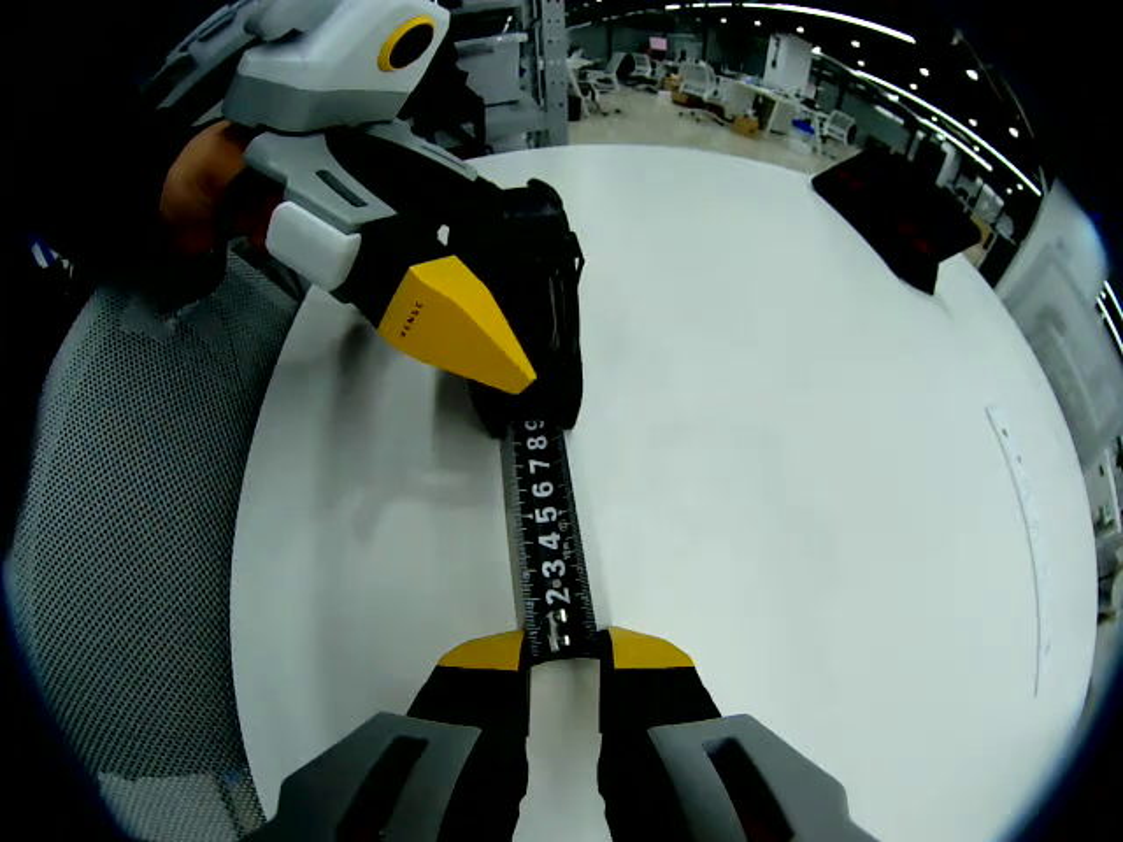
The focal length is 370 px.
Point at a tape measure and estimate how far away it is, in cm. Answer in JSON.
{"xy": [558, 623], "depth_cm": 10.7}
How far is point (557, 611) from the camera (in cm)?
10.9
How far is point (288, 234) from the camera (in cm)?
7.3
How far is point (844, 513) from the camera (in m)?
0.140
